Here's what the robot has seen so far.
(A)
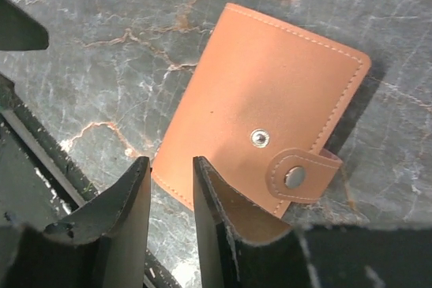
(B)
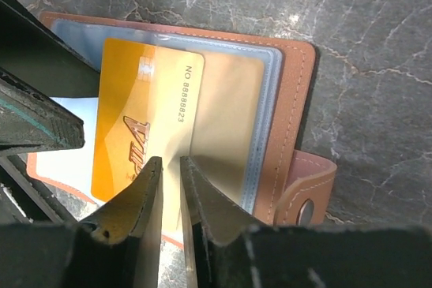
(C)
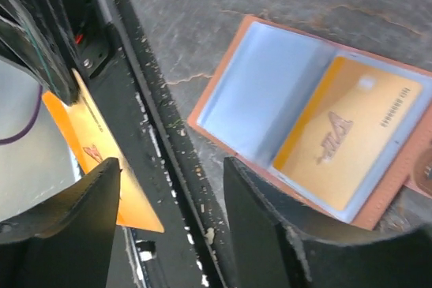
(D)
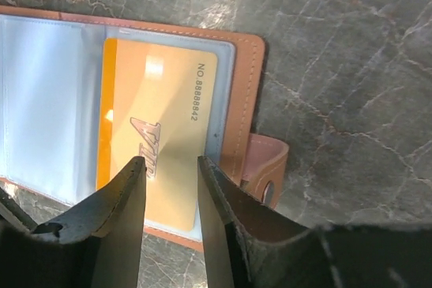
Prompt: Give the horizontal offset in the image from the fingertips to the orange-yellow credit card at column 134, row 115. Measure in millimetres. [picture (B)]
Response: 18 mm left

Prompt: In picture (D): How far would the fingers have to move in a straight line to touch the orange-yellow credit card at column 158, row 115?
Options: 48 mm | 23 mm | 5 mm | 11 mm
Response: 23 mm

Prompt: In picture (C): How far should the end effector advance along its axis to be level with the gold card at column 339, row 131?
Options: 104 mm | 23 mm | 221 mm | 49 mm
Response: 49 mm

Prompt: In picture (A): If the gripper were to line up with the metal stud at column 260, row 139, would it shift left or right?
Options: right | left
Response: right

